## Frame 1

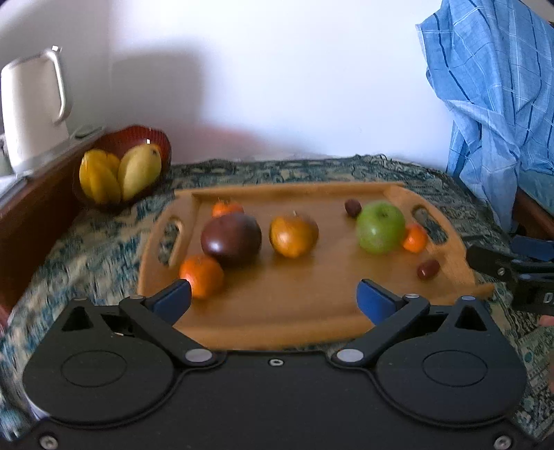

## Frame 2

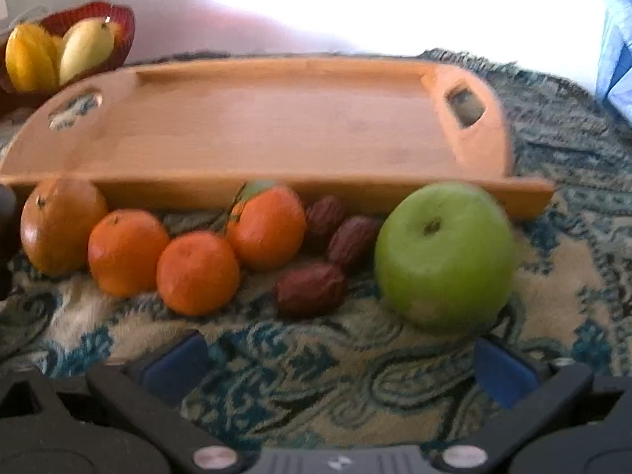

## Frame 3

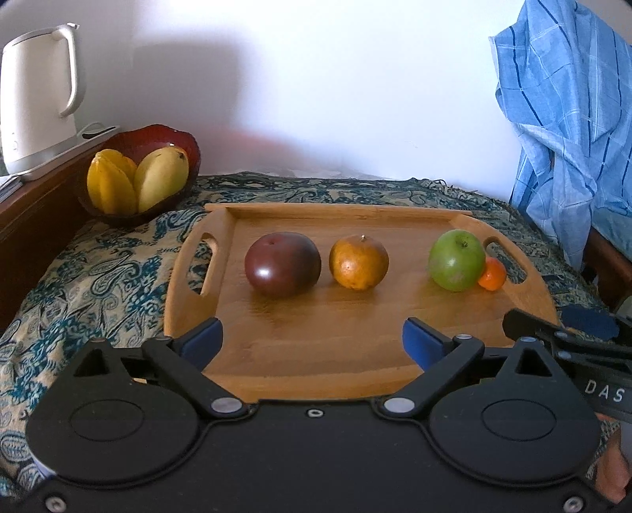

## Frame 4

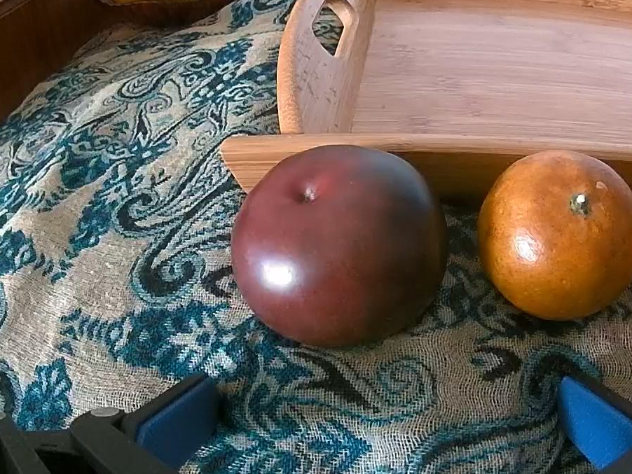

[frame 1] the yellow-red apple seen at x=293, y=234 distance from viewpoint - 26.2 centimeters
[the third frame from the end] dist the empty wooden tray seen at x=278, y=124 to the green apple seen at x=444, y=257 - 20.6 centimeters
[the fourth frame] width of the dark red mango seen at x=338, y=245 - 6.2 centimeters
